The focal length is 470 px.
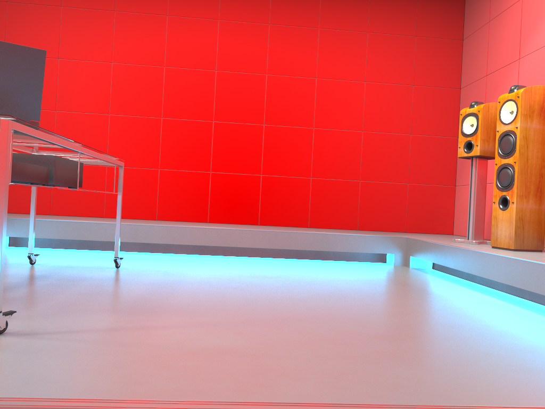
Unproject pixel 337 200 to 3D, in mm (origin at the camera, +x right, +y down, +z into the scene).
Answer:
(649, -40, 4741)

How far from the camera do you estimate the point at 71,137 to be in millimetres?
4528

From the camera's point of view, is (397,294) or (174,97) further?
(174,97)

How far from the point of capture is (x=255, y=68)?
4.67 metres

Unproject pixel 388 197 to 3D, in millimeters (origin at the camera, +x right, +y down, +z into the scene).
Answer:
(1173, -67, 4784)

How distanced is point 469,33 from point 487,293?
3016 mm

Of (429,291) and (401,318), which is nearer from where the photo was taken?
(401,318)

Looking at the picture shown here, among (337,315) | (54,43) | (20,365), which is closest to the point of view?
(20,365)

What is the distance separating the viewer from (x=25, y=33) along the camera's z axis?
14.7 ft

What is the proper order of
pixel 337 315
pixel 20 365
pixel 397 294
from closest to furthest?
pixel 20 365
pixel 337 315
pixel 397 294

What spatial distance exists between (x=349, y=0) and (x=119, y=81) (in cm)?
243

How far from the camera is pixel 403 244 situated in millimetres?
3976

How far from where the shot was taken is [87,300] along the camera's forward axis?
6.69 ft

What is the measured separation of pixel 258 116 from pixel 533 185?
259cm

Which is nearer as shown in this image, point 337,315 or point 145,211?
point 337,315

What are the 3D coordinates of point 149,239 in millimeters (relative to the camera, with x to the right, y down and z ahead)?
(-993, 285, 3805)

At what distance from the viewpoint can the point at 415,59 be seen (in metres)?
4.81

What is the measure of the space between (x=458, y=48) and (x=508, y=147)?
2280 mm

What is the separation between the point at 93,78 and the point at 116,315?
339 cm

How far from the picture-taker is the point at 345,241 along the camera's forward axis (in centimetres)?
394

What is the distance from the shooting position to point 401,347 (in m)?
1.58

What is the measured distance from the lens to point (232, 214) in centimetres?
466

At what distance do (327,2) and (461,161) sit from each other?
209cm
